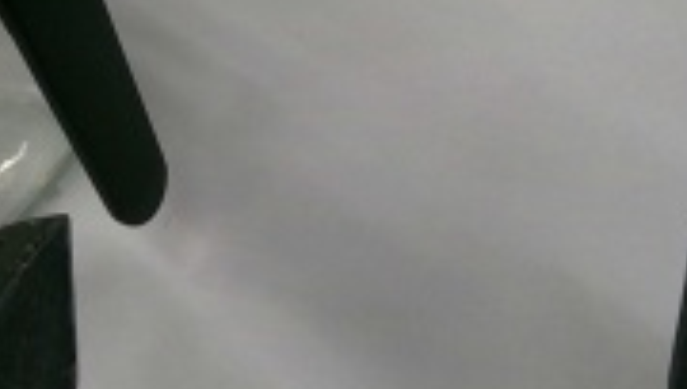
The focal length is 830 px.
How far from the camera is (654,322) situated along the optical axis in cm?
15.3

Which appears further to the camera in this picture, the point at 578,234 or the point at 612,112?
the point at 612,112

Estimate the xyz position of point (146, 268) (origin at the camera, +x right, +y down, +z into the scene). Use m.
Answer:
(-0.040, 0.015, 0.164)

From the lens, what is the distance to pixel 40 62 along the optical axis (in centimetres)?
11.7

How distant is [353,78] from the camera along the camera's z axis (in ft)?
0.669

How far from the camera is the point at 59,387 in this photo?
0.092 metres

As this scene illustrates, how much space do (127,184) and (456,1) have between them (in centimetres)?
12.0

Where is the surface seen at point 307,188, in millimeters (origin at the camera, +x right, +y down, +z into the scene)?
(-8, -1, 178)

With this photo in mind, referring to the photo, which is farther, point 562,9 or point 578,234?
point 562,9

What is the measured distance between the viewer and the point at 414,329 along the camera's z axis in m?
0.153

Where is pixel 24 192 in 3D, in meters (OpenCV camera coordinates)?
(-0.070, 0.000, 0.178)

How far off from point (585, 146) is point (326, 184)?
57 mm

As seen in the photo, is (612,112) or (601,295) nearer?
(601,295)

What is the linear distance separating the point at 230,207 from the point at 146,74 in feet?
0.173

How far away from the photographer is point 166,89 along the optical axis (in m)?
0.202

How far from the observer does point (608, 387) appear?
0.144 m

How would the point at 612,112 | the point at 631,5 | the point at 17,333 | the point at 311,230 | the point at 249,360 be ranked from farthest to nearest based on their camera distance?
the point at 631,5
the point at 612,112
the point at 311,230
the point at 249,360
the point at 17,333

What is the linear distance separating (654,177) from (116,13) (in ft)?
0.472

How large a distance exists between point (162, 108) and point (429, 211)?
0.070m

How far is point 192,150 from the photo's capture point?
0.187m

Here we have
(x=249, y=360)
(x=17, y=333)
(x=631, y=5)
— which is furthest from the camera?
(x=631, y=5)

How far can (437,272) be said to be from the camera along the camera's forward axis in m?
0.162

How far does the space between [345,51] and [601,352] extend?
100mm
